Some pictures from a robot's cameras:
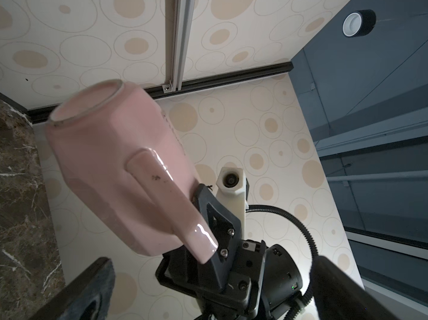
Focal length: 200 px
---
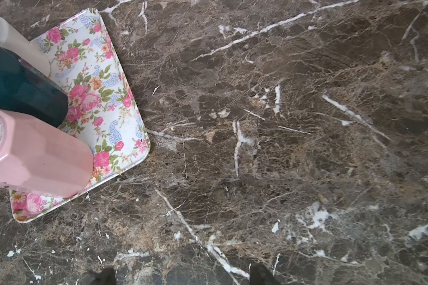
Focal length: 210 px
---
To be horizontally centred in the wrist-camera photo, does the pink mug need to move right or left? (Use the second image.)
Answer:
right
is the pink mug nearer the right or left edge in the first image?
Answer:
left
